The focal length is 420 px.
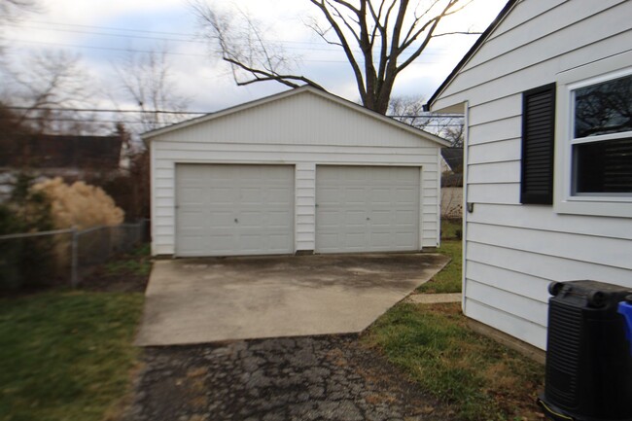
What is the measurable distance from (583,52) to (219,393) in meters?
4.13

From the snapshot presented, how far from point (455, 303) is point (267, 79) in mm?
18442

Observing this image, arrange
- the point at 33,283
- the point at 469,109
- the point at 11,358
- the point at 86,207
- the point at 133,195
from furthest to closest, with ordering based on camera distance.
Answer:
the point at 133,195, the point at 86,207, the point at 33,283, the point at 469,109, the point at 11,358

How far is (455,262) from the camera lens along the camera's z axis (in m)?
10.0

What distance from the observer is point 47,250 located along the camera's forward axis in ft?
22.4

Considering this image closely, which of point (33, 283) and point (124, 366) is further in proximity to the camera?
point (33, 283)

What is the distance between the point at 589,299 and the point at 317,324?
323 centimetres

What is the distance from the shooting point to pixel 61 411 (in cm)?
298

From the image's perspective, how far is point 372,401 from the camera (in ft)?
10.8

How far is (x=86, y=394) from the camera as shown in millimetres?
3260

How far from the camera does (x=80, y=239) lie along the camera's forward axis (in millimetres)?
7457

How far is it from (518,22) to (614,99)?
1494 millimetres

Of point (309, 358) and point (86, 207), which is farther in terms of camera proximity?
point (86, 207)

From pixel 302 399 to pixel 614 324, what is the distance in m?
2.19

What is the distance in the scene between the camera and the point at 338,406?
10.5 ft

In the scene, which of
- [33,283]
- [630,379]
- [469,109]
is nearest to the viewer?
[630,379]

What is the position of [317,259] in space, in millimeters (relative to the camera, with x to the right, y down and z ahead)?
(36, 1192, 10336)

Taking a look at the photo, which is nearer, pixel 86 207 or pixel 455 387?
pixel 455 387

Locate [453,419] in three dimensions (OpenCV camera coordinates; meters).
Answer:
(0.98, 1.49, 3.01)

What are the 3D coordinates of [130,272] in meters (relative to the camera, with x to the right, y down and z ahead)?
(-3.74, 1.26, 8.50)

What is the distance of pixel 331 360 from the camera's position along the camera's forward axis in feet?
13.4

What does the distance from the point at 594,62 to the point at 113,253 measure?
10276mm

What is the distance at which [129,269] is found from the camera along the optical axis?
881 centimetres
